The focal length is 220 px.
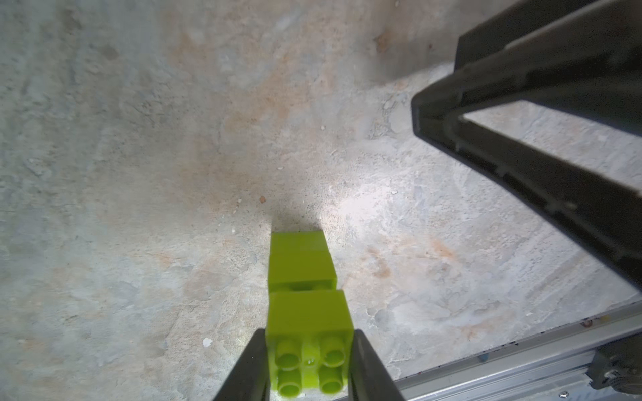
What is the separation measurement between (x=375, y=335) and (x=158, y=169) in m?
0.18

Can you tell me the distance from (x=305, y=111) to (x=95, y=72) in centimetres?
8.0

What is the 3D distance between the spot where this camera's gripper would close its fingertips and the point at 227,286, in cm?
7.1

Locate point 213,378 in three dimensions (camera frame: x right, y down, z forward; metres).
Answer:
(-0.079, 0.126, 0.181)

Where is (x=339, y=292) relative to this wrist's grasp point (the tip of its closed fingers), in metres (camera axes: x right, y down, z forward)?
(0.011, -0.019, -0.002)

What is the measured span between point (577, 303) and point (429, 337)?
0.14m

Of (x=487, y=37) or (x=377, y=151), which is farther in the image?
(x=377, y=151)

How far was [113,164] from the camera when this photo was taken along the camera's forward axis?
0.10 m

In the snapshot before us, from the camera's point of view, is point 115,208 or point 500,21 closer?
point 500,21

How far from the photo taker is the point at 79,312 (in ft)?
0.44

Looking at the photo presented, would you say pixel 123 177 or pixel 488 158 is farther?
pixel 123 177

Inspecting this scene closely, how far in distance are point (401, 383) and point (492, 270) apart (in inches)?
6.04

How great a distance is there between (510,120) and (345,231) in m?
0.10

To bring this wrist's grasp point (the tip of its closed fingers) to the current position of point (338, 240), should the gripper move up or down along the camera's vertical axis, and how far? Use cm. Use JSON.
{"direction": "up", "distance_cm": 3.4}

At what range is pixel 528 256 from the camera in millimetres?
163

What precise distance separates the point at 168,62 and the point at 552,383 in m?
0.44

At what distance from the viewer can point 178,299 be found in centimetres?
14.0

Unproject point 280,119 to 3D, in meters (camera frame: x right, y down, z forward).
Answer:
(-0.014, -0.038, 0.100)

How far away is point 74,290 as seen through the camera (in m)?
0.13

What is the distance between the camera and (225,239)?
0.411ft

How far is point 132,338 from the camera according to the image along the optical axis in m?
0.15

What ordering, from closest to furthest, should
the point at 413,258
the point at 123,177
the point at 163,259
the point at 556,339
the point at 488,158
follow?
1. the point at 488,158
2. the point at 123,177
3. the point at 163,259
4. the point at 413,258
5. the point at 556,339

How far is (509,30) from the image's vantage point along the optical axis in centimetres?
7.1

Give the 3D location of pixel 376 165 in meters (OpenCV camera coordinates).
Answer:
(0.033, -0.022, 0.117)

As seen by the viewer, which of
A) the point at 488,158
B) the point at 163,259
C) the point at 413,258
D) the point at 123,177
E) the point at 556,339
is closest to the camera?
the point at 488,158

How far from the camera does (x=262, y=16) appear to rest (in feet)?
0.27

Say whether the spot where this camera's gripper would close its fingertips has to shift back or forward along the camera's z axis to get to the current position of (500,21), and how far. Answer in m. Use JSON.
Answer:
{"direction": "back", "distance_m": 0.023}
